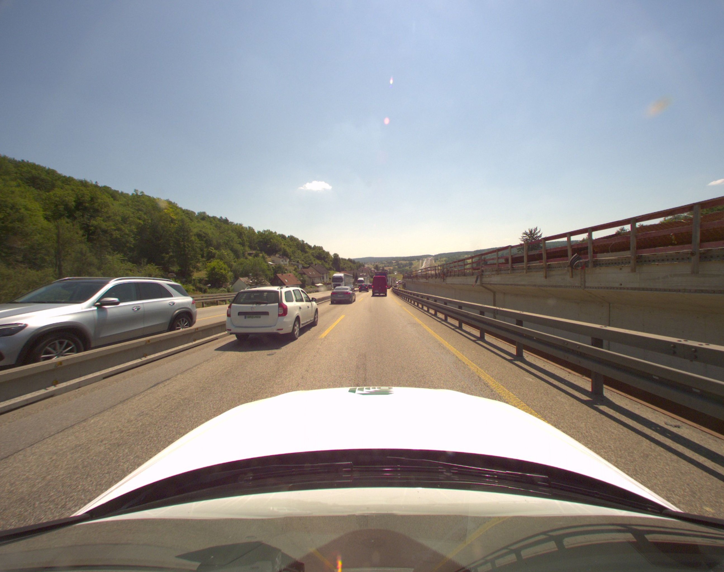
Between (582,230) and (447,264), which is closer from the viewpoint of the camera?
(582,230)

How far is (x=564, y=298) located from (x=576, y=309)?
912mm

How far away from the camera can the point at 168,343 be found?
20.0ft

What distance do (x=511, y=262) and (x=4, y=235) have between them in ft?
219

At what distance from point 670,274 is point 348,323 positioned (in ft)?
33.9

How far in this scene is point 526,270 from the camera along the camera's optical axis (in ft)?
48.3

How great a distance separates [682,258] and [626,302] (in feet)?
10.2

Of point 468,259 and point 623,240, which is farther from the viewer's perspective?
point 468,259

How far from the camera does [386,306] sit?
62.5ft

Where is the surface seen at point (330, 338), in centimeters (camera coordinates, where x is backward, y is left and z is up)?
(-789, 107, -154)

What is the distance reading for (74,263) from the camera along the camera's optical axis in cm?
4482

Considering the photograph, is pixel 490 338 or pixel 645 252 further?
pixel 645 252

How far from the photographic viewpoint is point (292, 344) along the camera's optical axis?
712 cm

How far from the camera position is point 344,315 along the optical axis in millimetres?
13935

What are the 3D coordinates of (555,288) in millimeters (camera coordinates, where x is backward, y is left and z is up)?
(-12928, -8999, -196)

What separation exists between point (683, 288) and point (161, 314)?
1427 cm

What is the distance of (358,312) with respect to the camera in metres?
15.4

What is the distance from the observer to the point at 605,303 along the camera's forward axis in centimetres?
1143

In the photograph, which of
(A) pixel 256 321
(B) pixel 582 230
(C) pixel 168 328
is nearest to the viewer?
(A) pixel 256 321

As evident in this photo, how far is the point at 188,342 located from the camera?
674cm

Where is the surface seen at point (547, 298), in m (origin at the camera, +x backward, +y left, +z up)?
(-15.14, -10.09, -0.79)

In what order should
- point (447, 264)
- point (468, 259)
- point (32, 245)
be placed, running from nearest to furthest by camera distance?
point (468, 259)
point (447, 264)
point (32, 245)

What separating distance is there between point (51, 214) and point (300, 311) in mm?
89704
